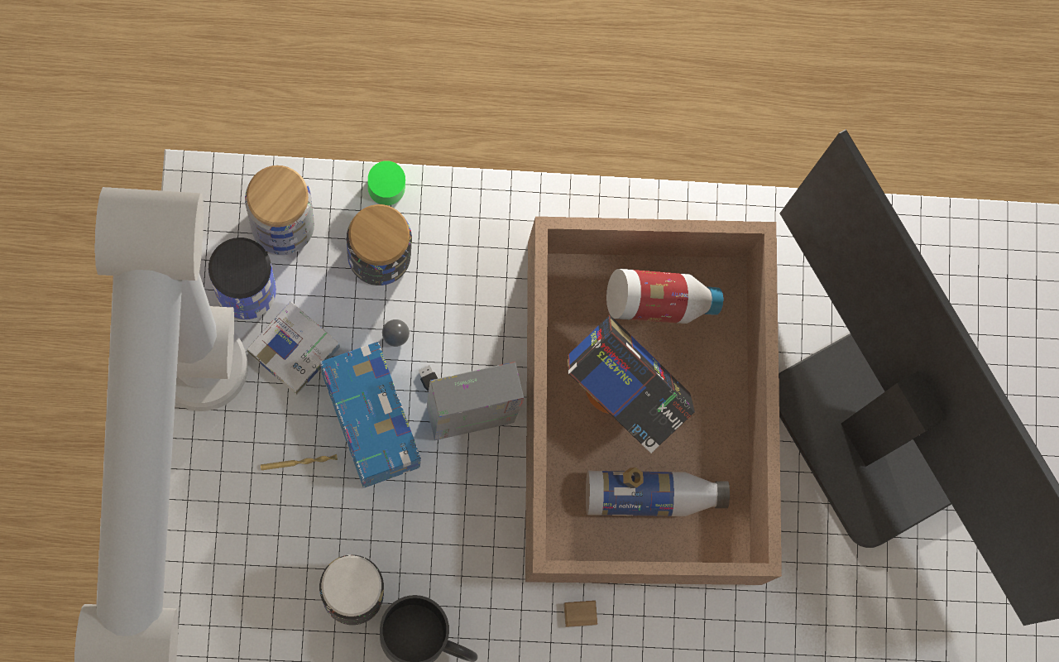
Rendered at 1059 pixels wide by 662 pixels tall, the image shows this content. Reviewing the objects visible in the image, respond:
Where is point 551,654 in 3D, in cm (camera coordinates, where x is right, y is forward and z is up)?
(2.4, 237.5, -35.1)

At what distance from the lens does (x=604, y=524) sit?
7.884ft

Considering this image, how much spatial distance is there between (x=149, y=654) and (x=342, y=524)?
1.653 feet

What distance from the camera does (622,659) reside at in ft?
7.81

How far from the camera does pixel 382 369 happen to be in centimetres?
234.1

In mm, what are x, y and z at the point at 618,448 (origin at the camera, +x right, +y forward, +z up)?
(98, 2420, -130)

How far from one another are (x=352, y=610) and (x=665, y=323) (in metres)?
0.49

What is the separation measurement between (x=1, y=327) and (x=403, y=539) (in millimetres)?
1146

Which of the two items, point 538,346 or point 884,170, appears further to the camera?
point 884,170

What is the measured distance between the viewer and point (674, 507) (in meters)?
2.37

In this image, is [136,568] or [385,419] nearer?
[136,568]

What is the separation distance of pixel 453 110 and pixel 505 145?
9.8cm

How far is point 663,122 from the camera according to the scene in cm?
342.9

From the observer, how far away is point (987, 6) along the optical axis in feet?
11.49

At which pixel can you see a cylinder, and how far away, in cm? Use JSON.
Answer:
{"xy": [386, 183], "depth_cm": 242.6}

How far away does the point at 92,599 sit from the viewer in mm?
3231

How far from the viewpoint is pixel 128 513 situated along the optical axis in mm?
1878

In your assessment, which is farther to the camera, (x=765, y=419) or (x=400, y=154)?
(x=400, y=154)
